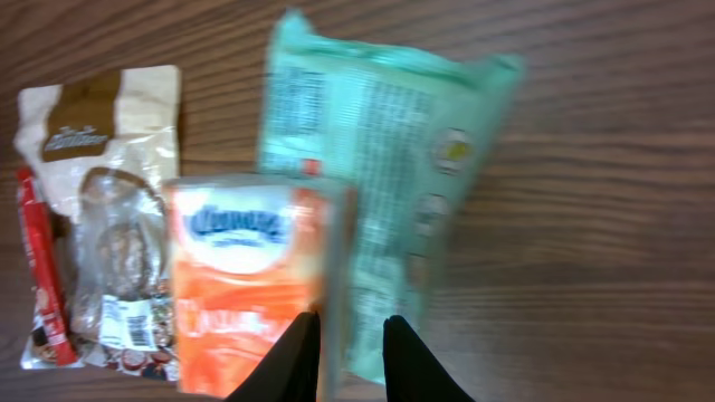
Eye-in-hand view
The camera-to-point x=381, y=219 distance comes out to eleven centimetres.
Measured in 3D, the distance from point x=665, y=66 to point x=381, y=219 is seventeen centimetres.
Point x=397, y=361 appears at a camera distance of seven centimetres.
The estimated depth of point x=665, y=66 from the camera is seventeen centimetres.
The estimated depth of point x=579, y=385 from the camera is twenty-one centimetres.
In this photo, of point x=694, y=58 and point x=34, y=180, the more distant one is point x=34, y=180.
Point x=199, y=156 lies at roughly twenty-five centimetres from the camera.
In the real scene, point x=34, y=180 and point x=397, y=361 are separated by thirty-three centimetres, point to point.
